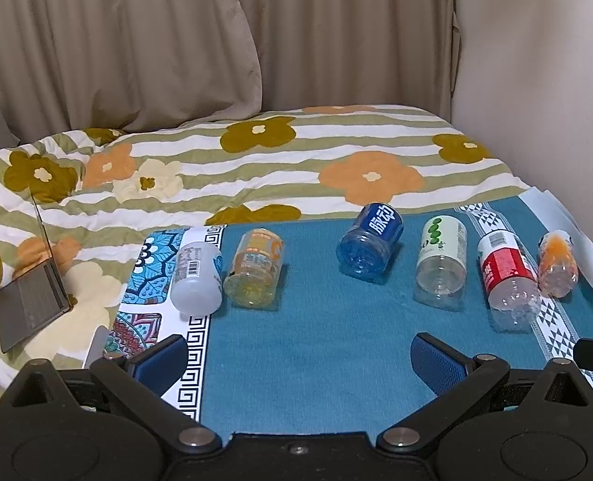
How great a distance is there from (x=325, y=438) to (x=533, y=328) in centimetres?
40.6

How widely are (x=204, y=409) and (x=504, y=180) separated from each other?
0.917m

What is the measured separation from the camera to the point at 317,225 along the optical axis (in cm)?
51.2

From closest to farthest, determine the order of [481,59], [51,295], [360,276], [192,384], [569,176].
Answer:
[192,384]
[360,276]
[51,295]
[569,176]
[481,59]

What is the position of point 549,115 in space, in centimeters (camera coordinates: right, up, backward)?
(79.6, 41.0, -83.1)

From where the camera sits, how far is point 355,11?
3.959 ft

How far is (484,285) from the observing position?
40.2 centimetres

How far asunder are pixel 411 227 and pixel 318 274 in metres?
0.168

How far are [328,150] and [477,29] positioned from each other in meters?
0.829

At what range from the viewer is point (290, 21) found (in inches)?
47.58

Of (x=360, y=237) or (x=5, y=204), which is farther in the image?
(x=5, y=204)

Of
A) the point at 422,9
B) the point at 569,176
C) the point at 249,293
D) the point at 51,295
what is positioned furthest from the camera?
the point at 422,9

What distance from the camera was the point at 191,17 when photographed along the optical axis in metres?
1.086

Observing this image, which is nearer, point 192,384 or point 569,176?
point 192,384

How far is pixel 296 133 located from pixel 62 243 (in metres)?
0.815

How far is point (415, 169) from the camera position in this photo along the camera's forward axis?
3.153 ft

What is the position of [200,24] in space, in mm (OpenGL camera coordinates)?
(-368, 832, -1111)

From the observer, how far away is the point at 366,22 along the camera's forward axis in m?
1.236

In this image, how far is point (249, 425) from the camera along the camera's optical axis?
0.293 m

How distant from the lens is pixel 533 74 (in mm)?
846

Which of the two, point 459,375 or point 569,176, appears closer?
point 459,375

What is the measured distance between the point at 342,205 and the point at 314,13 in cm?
91.4

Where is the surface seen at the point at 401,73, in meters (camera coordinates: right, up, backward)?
(0.475, 0.772, -1.409)
